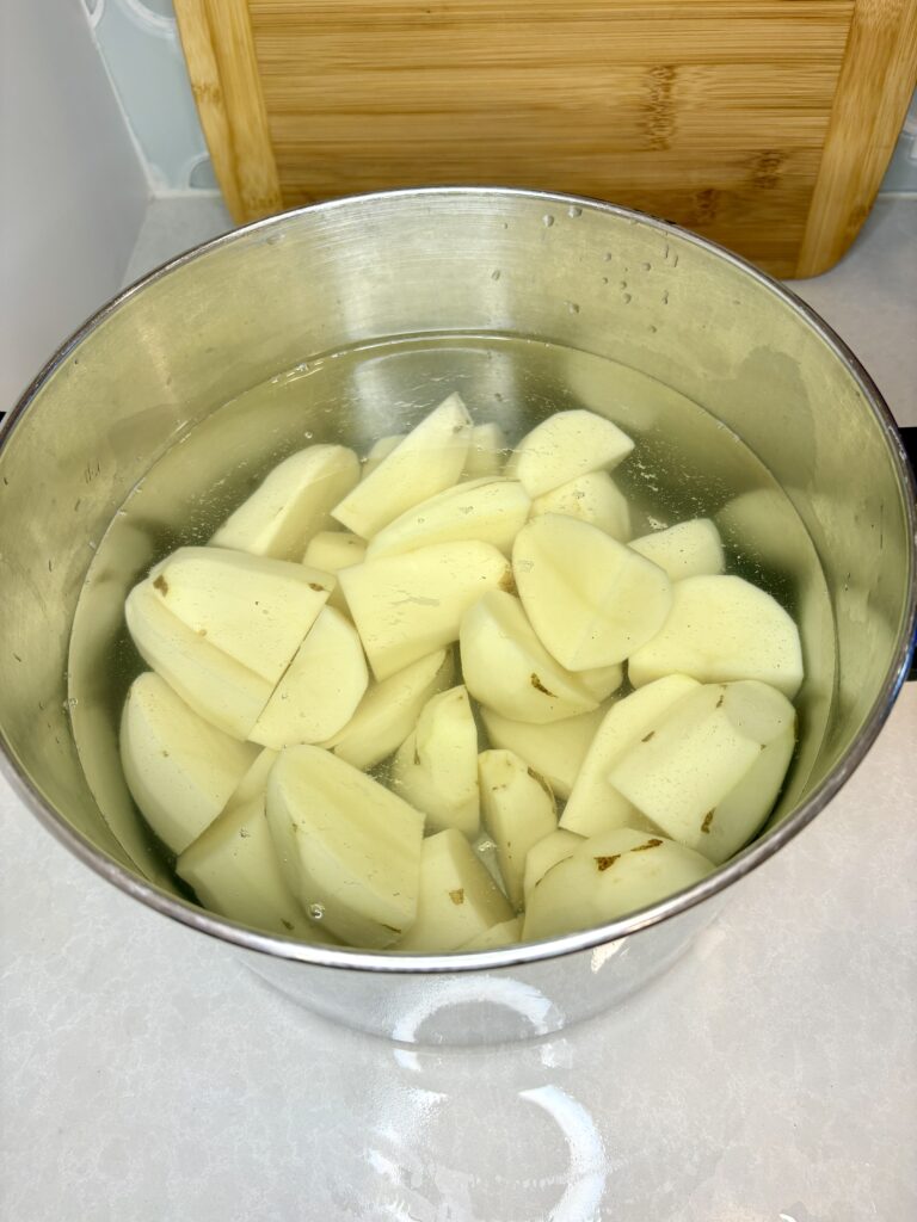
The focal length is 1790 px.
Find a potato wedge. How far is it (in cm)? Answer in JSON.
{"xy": [345, 847], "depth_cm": 50.2}
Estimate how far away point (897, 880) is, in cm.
56.6
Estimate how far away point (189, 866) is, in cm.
52.7
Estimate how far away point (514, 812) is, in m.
0.528
